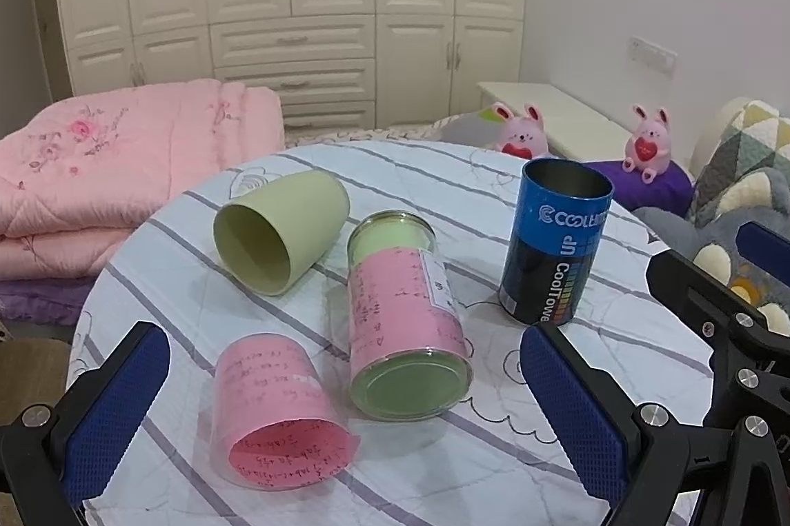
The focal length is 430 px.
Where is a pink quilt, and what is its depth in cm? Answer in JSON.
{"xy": [46, 205], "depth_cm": 74.7}
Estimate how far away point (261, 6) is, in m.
1.799
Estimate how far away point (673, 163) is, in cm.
79.1
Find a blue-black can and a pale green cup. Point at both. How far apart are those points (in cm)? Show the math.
Blue-black can: at (564, 205), depth: about 23.2 cm
Pale green cup: at (288, 242), depth: about 29.2 cm
Offset across the image: about 17.3 cm
Depth offset = 29.2 - 23.2 = 6.0 cm
Distance = sqrt(offset across the image^2 + depth offset^2) = sqrt(17.3^2 + 6.0^2) = 18.3 cm
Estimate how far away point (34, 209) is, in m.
0.740
